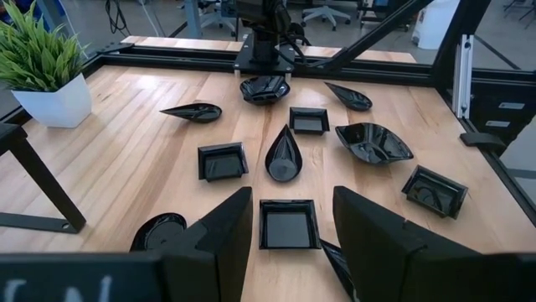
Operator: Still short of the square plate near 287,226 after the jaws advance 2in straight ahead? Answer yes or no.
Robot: Yes.
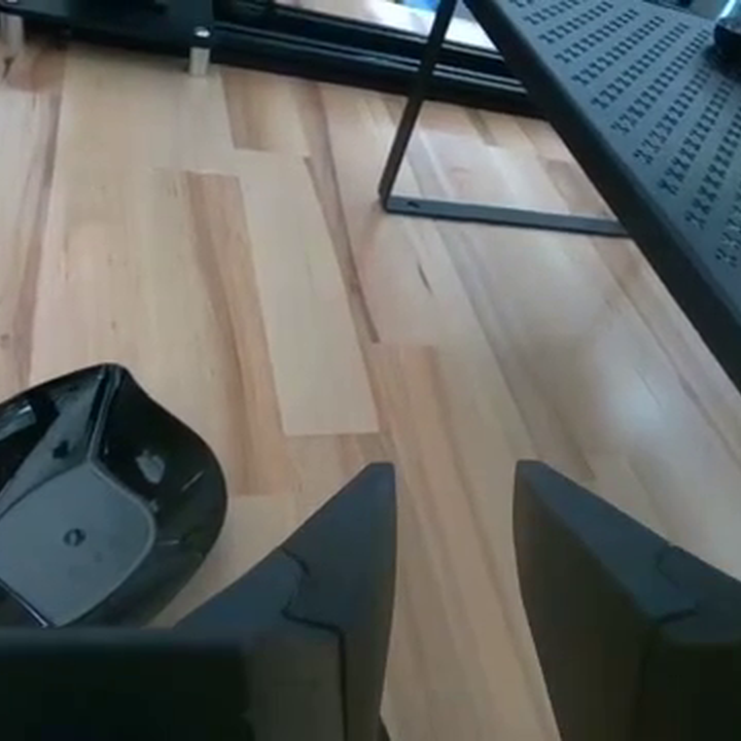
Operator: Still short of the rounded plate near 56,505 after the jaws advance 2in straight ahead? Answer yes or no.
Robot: Yes.
